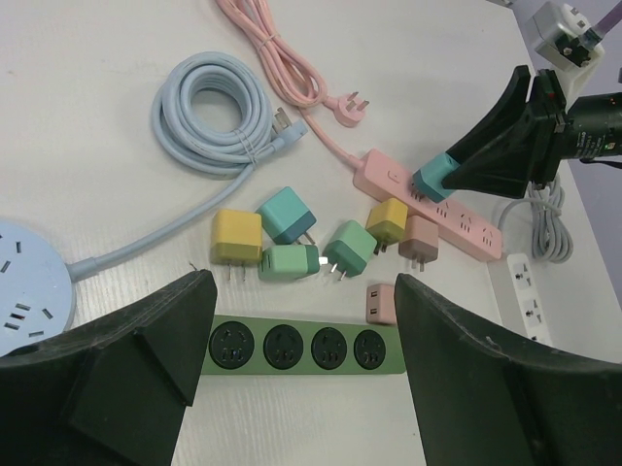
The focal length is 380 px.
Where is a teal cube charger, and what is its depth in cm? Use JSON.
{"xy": [348, 251], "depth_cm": 38.0}
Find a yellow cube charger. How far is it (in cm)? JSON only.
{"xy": [236, 228], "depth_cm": 32.9}
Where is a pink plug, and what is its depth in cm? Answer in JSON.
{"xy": [348, 107], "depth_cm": 44.4}
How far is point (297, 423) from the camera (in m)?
0.337
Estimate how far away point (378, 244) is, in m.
0.417
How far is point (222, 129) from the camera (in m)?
0.372
